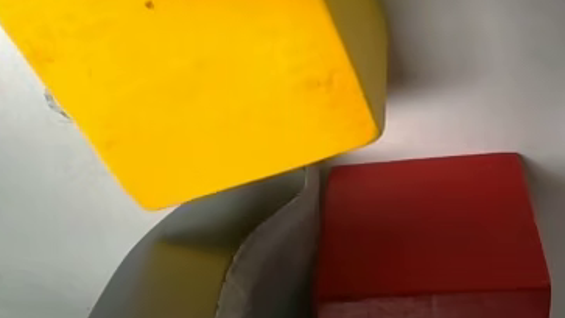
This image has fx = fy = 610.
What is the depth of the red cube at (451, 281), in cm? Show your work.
Actual size ≈ 3.9 cm
Endpoints: (316, 281), (548, 281)
Apparent size = 548 - 316 = 232 px
Distance from the camera = focal length · actual size / apparent size = 610 · 3.9 / 232 = 10.3 cm
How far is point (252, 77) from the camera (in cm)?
7.7
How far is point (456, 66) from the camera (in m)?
0.117
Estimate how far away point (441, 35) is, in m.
0.113
